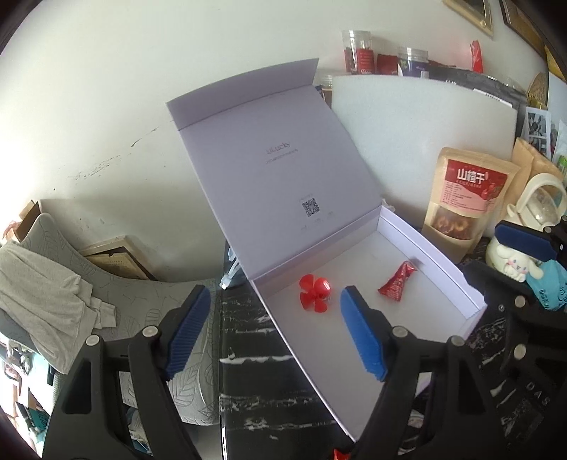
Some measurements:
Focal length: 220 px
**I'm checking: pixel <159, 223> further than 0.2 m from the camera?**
Yes

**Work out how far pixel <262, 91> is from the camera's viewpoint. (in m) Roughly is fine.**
About 0.27 m

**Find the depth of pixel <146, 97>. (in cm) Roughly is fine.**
About 35 cm

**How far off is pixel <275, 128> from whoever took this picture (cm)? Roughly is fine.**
About 28 cm

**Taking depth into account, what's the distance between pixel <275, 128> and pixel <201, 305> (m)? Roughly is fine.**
About 0.25 m

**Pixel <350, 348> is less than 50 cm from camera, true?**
Yes

